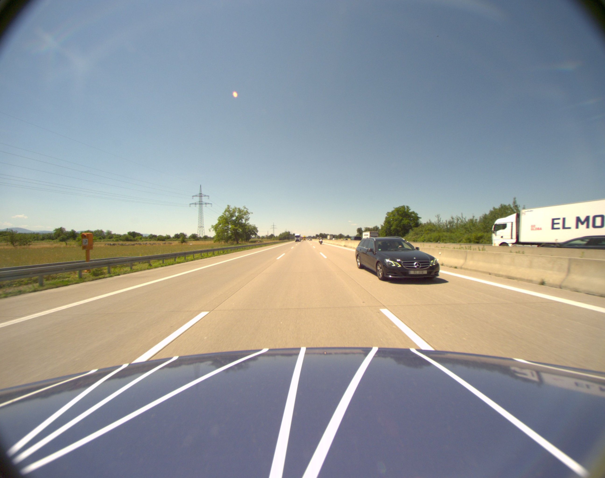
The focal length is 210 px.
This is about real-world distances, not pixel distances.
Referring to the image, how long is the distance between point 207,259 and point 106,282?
992 cm

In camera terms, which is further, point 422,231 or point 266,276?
point 422,231

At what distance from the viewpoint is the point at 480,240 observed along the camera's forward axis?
3817 cm

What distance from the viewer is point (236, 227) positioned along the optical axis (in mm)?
58397

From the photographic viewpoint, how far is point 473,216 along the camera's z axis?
52132mm

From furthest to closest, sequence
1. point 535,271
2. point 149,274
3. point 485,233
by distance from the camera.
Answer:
point 485,233, point 149,274, point 535,271

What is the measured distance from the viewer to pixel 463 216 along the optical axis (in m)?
46.1

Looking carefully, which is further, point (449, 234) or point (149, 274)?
point (449, 234)

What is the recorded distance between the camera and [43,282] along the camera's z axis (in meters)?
7.82

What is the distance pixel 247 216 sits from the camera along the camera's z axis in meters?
67.1

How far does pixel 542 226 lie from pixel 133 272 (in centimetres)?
2984

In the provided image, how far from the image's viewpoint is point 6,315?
5.24 m

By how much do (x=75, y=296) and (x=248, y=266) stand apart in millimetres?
7178

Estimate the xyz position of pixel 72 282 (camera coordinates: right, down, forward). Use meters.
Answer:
(-10.02, 1.77, 9.19)

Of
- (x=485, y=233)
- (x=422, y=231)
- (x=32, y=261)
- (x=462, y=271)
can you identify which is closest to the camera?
(x=462, y=271)

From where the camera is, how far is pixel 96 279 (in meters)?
9.99

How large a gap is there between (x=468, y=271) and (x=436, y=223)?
71.4 meters

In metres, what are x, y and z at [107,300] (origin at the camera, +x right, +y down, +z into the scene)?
(-5.91, 1.77, 6.40)

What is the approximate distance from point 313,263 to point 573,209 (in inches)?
747

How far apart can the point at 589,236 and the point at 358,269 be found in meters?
17.0

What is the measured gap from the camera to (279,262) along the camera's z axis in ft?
47.6

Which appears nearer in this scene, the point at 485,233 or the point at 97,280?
the point at 97,280

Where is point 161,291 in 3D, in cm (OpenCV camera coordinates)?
(-481, 170, 720)
